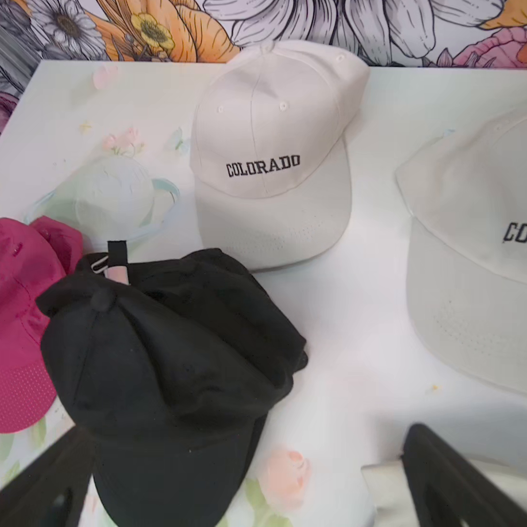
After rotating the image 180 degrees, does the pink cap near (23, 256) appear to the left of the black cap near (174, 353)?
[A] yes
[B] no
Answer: B
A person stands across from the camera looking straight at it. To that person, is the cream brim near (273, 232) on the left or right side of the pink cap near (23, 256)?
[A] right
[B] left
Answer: B
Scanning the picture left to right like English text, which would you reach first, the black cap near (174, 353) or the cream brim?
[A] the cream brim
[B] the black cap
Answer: B
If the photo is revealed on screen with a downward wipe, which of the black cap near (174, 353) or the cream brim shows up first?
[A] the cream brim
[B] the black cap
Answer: A
